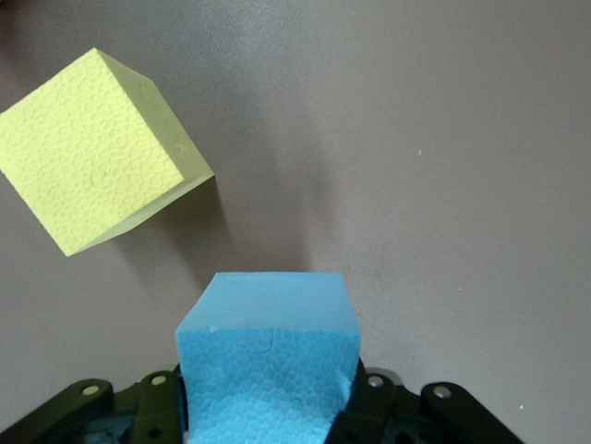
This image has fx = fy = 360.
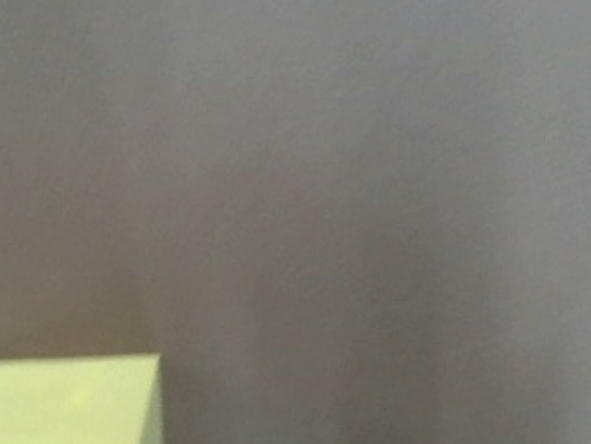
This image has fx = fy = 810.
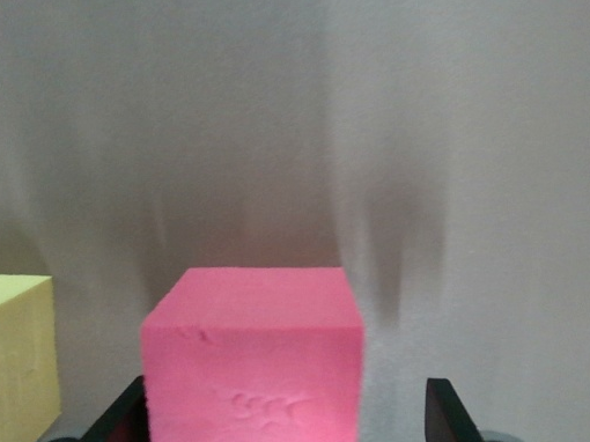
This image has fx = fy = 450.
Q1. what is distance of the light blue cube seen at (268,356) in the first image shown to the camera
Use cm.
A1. 11.5 cm.

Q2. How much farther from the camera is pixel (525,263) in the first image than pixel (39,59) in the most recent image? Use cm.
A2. 5.5 cm.

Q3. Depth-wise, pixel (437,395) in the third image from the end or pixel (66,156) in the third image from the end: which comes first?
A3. Pixel (437,395) in the third image from the end.

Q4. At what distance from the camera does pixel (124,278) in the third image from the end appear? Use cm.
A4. 21.5 cm.

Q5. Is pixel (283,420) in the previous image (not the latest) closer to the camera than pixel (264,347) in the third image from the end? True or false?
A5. False.

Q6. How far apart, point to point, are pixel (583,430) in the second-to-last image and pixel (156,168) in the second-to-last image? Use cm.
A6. 13.8 cm.

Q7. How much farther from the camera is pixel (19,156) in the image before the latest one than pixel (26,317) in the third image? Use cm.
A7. 4.0 cm.

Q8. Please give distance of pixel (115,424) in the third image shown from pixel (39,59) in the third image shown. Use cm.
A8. 12.9 cm.

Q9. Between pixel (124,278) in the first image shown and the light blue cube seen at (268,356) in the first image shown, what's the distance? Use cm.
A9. 13.8 cm.

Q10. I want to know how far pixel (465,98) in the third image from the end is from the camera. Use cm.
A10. 20.4 cm.

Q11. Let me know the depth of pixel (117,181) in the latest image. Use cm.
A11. 17.5 cm.

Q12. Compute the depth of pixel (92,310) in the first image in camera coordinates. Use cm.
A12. 21.8 cm.

